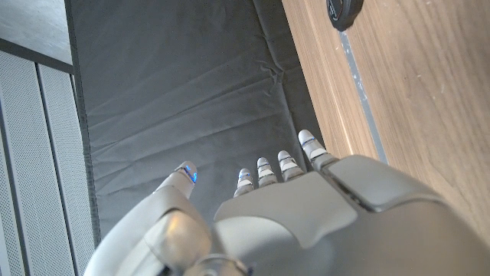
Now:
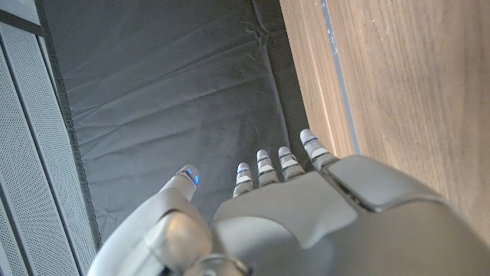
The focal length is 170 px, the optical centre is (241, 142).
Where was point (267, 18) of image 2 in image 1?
[282, 57]
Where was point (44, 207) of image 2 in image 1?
[56, 238]
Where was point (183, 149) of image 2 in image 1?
[196, 186]
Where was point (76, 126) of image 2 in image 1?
[93, 161]
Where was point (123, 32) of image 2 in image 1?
[144, 73]
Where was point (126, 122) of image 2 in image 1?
[141, 157]
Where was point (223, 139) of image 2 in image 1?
[237, 177]
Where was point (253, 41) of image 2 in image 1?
[267, 78]
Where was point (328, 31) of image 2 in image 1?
[353, 75]
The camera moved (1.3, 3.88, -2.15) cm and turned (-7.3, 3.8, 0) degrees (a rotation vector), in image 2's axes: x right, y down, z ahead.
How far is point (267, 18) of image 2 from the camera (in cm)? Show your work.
Same point in image 1: (282, 57)
Lens distortion: small, but non-square pixels can throw off triangulation
Depth ≈ 51.3 cm
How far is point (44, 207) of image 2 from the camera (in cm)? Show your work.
Same point in image 1: (56, 238)
Lens distortion: small, but non-square pixels can throw off triangulation
Depth ≈ 104.8 cm
